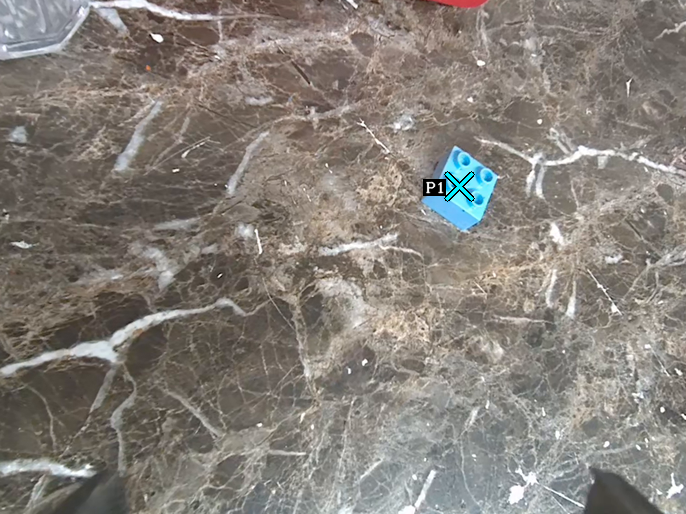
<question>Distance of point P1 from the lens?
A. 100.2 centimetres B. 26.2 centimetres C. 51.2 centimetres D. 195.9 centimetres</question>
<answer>B</answer>
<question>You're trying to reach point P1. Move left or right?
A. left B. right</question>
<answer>B</answer>
